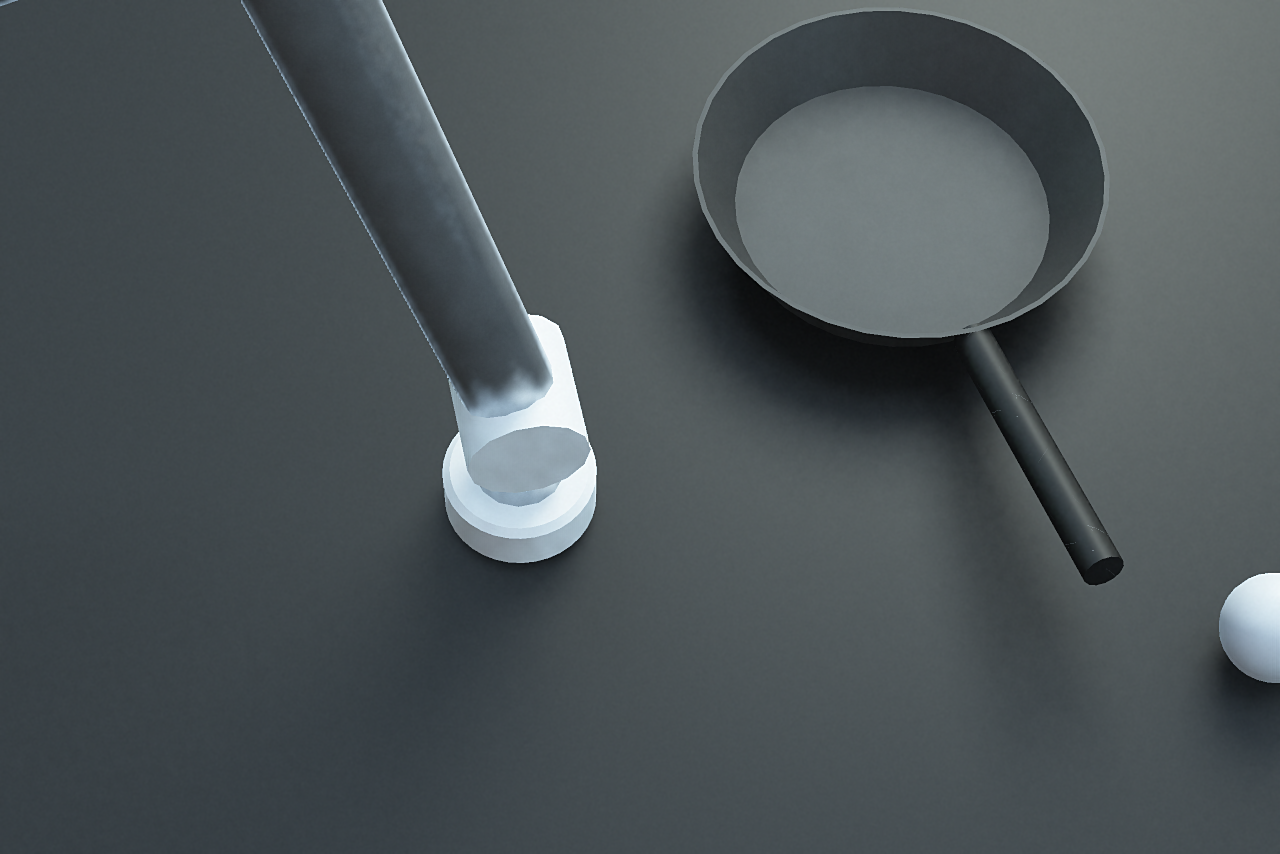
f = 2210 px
| z offset the surface at [1202, 249] from the surface at [1236, 633] (m) | 0.2 |
| the pan seen at [914, 202] depth (m) | 1.3 |
| the surface at [853, 71] observed depth (m) | 1.3 |
| the surface at [520, 280] distance from lens (m) | 1.3 |
| camera depth of the surface at [761, 170] (m) | 1.3 |
| the surface at [1142, 118] depth estimate (m) | 1.3 |
